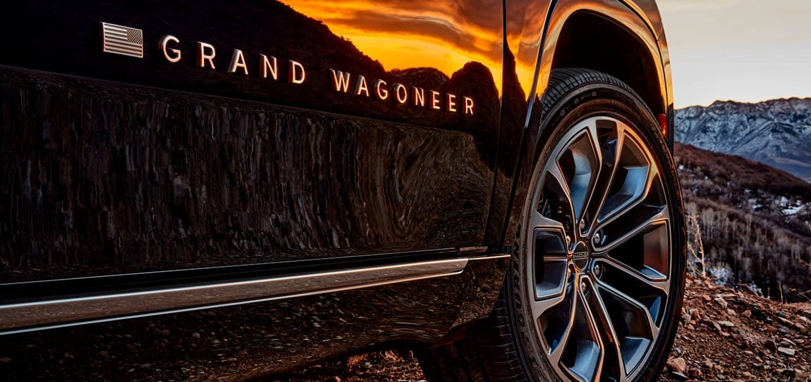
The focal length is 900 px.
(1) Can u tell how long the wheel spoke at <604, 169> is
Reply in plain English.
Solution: Roughly 0.23 m.
